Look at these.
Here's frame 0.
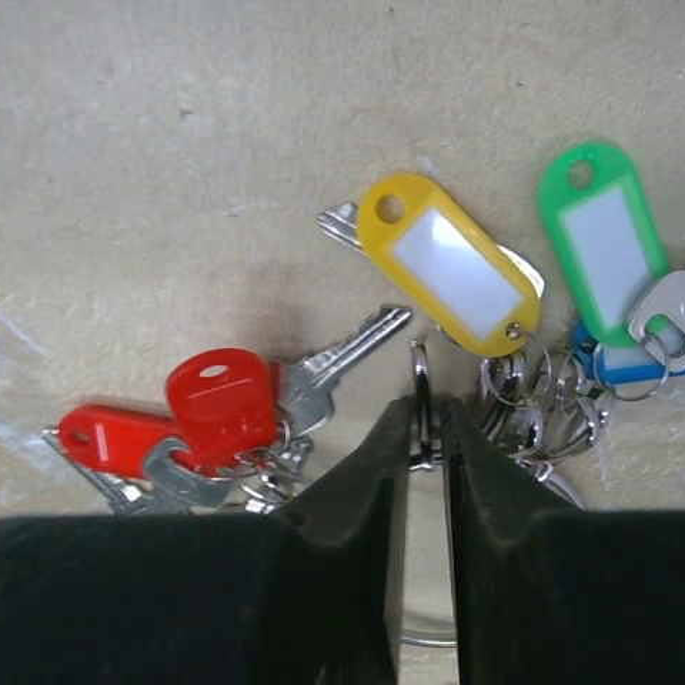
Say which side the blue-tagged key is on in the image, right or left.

right

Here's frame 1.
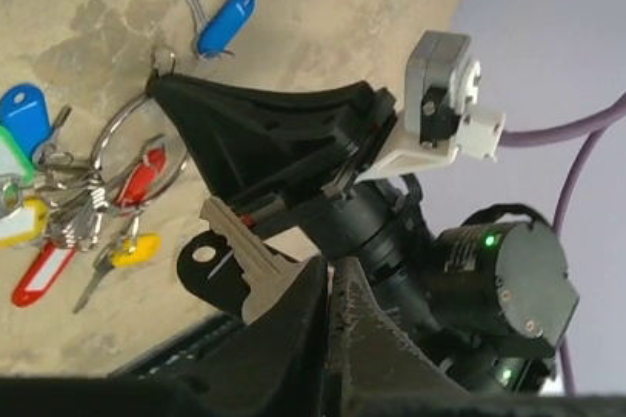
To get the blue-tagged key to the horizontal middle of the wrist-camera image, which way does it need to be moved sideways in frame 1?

right

